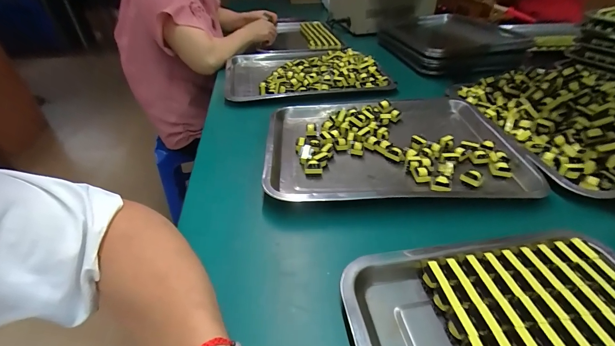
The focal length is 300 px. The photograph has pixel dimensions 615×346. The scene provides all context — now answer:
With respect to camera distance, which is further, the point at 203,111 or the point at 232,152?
the point at 203,111

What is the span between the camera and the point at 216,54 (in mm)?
828

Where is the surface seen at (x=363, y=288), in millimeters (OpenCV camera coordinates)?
(55, 114, 299)

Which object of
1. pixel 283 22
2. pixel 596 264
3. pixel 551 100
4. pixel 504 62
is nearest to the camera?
pixel 596 264

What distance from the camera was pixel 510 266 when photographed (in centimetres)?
30.3

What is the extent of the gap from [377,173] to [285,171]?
13.6 centimetres

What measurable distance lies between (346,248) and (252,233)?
0.115m

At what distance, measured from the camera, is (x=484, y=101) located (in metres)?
0.588

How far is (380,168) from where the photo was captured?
46.4 centimetres

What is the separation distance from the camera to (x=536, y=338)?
24.4cm

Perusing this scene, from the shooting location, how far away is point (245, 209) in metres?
0.399

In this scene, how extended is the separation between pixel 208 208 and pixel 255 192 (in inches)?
2.62

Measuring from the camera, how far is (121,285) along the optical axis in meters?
0.256

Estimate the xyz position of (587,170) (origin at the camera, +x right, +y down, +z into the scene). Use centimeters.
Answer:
(38.4, -0.4, 41.1)

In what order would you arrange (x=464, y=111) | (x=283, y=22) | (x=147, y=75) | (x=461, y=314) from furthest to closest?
1. (x=283, y=22)
2. (x=147, y=75)
3. (x=464, y=111)
4. (x=461, y=314)

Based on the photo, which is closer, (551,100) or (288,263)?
(288,263)

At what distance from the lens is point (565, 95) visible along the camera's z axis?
474 mm

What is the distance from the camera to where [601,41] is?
629 millimetres

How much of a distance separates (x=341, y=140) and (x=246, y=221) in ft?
0.693

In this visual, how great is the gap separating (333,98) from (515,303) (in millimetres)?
491

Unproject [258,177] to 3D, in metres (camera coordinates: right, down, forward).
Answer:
(-0.073, 0.007, 0.453)

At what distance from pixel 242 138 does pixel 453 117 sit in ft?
1.360

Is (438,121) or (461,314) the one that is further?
(438,121)
